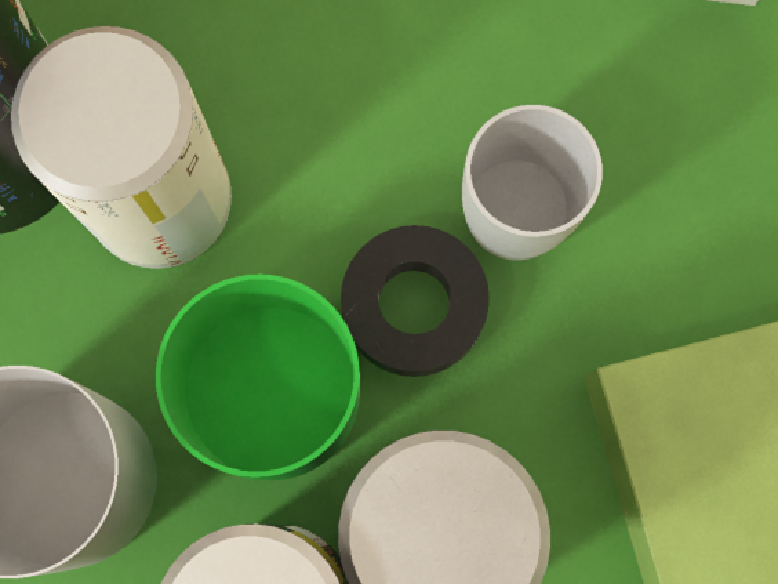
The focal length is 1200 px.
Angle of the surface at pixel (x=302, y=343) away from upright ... 90 deg
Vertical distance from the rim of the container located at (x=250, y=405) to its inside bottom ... 5.9 centimetres
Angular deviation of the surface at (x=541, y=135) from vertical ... 3 deg
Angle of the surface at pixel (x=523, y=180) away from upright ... 90 deg
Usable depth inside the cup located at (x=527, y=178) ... 5.7 centimetres
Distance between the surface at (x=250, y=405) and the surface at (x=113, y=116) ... 15.5 centimetres
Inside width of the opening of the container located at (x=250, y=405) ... 7.6 centimetres
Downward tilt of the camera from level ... 79 deg
